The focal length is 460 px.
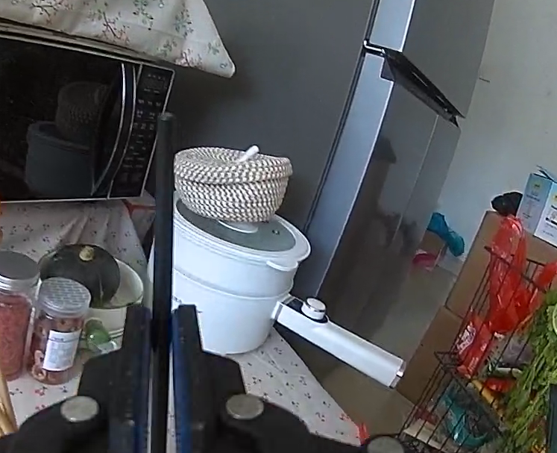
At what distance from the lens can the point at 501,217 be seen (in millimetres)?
1202

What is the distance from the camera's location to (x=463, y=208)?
2.84m

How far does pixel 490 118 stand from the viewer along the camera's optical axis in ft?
8.95

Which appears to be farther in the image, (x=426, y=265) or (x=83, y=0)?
(x=426, y=265)

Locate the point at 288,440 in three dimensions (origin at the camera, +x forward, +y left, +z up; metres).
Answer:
(0.074, -0.003, -0.037)

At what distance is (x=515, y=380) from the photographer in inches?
22.45

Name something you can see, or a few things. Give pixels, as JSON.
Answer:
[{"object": "black chopstick", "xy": [162, 257]}]

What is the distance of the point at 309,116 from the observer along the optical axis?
2.695 ft

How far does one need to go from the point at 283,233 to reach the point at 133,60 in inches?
14.18

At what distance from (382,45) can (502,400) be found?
1.933 ft

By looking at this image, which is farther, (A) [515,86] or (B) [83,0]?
(A) [515,86]

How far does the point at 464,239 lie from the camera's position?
2762mm

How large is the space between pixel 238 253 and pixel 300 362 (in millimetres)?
251

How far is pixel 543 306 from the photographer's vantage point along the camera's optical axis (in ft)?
1.70

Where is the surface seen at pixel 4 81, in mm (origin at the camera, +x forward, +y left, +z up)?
(499, 351, 192)

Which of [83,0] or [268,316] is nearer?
[83,0]

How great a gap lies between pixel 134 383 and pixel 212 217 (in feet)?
1.82

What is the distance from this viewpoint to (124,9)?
0.59 metres
